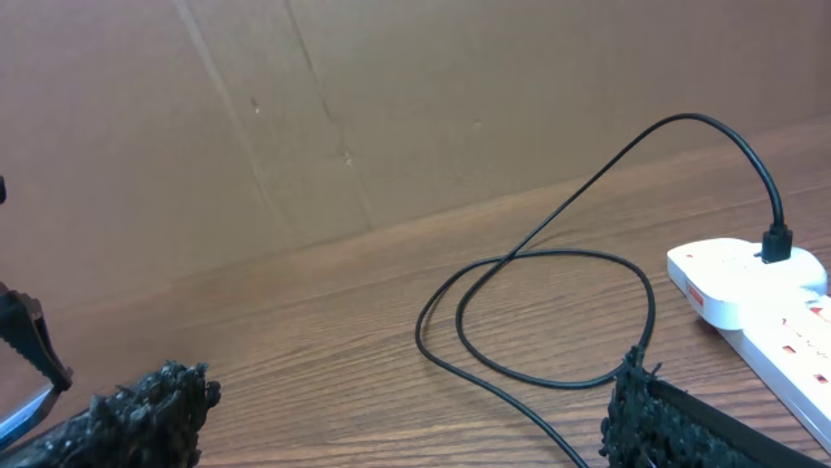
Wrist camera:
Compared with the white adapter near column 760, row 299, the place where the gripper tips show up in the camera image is lower.
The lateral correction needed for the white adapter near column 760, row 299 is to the right.
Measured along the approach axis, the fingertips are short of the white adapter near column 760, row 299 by 15 cm.
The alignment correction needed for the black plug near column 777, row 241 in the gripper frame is 23 cm to the right and 4 cm down.
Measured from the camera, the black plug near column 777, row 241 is 26 cm away.
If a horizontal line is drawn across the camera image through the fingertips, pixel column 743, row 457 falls below it.
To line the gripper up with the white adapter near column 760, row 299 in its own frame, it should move 22 cm to the right and 7 cm down.
